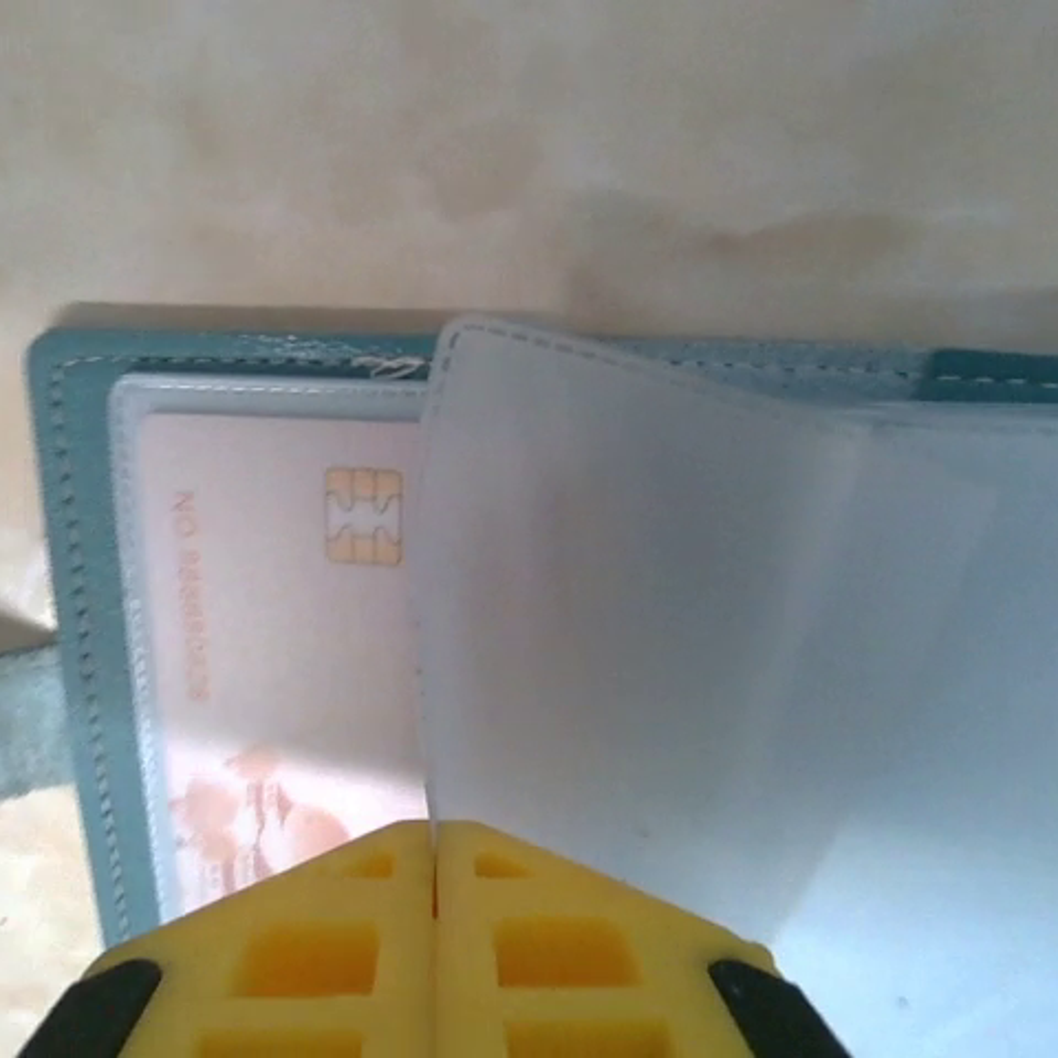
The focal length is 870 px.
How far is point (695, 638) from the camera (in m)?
0.102
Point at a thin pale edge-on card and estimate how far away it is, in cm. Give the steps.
Location: (263, 490)
Opposite edges: (127, 648), (412, 646)
Apparent span = sqrt((412 - 127)^2 + (648 - 646)^2) = 285 px
True span ≈ 3.7 cm
Depth = focal length * true span / apparent span = 870 * 3.7 / 285 = 11.3 cm
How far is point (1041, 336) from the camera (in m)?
0.092
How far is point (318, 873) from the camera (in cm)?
7.7
